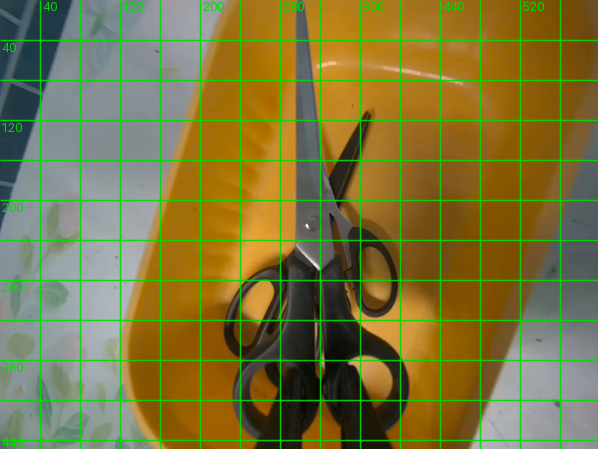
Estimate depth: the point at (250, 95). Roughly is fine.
Approx. 16 cm
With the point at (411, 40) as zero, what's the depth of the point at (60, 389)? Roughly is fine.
Approx. 11 cm
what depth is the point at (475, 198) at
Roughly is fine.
Approx. 14 cm
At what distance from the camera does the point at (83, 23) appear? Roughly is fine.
Approx. 30 cm
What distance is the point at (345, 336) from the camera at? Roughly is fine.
Approx. 8 cm
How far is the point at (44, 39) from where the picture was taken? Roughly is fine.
Approx. 32 cm
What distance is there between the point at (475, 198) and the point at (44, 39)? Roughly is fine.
Approx. 48 cm
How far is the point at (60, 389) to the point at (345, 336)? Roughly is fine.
Approx. 33 cm
